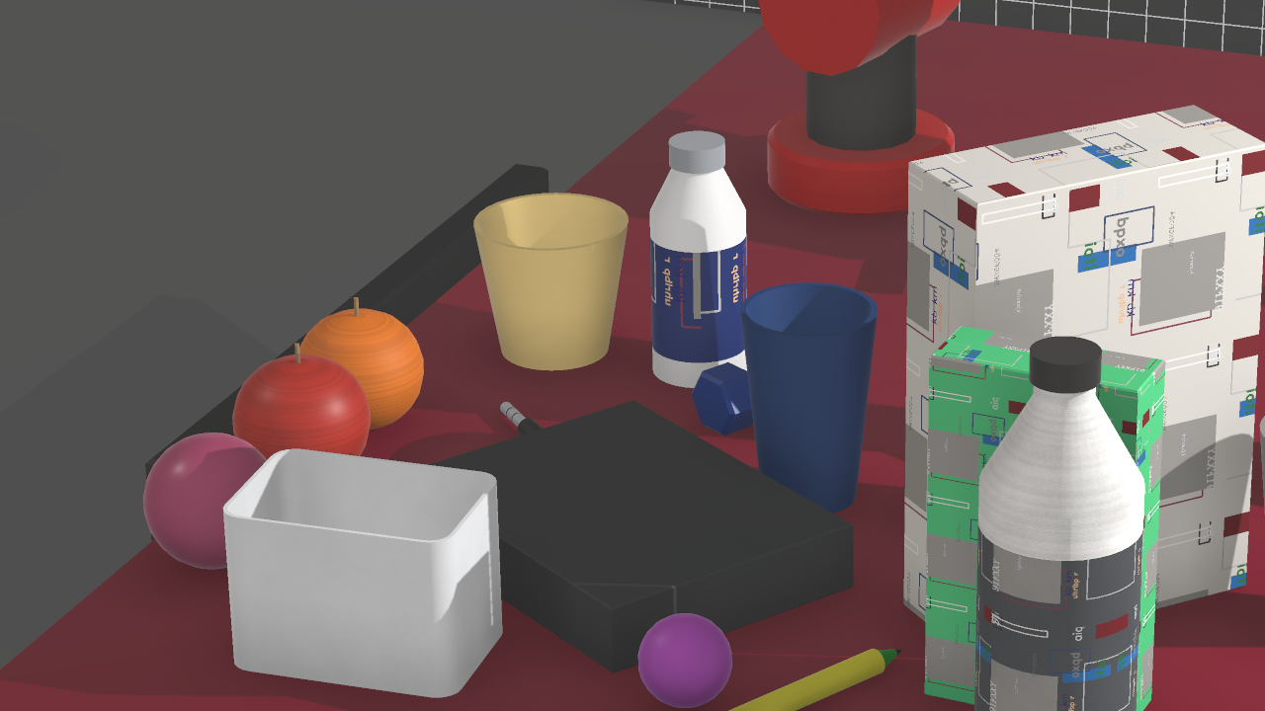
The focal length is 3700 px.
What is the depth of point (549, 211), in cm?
206.1
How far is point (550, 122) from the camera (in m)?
4.871
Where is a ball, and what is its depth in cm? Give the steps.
Pixel: (685, 660)
Edges: (638, 660), (731, 660)
Apparent size = 731 − 638 = 93 px
Real size ≈ 4.2 cm
Distance from the camera = focal length × real size / apparent size = 3700 × 4.2 / 93 = 167.1 cm
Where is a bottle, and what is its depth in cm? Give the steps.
Pixel: (1059, 548)
Edges: (979, 522), (1143, 526)
Apparent size = √((1143 − 979)² + (526 − 522)²) = 164 px
Real size ≈ 6.9 cm
Distance from the camera = focal length × real size / apparent size = 3700 × 6.9 / 164 = 155.7 cm
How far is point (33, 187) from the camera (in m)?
4.695
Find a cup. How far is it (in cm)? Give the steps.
Pixel: (552, 276)
Edges: (486, 281), (618, 281)
Apparent size = 618 − 486 = 132 px
Real size ≈ 7.1 cm
Distance from the camera = focal length × real size / apparent size = 3700 × 7.1 / 132 = 199.0 cm
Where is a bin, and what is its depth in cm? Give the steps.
Pixel: (364, 580)
Edges: (226, 555), (500, 589)
Apparent size = √((500 − 226)² + (589 − 555)²) = 276 px
Real size ≈ 12.9 cm
Distance from the camera = focal length × real size / apparent size = 3700 × 12.9 / 276 = 172.9 cm
